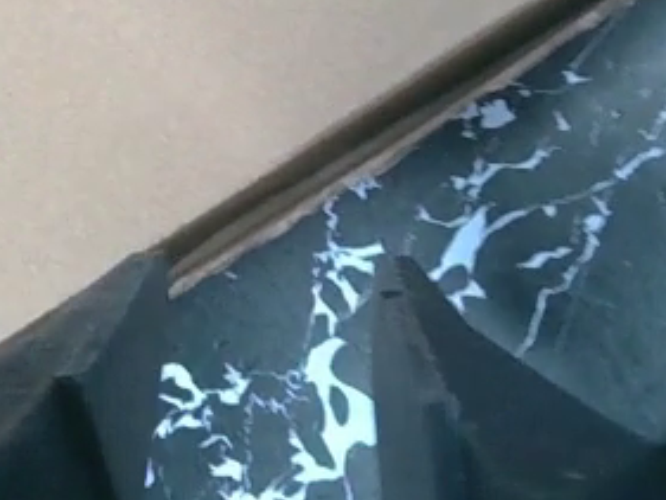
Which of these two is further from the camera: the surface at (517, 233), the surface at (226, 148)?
surface at (517, 233)
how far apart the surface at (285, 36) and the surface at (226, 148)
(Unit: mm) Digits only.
25
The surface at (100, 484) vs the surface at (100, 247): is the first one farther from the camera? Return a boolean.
False
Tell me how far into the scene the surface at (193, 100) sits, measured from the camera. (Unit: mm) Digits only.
202
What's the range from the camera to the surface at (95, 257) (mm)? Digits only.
211
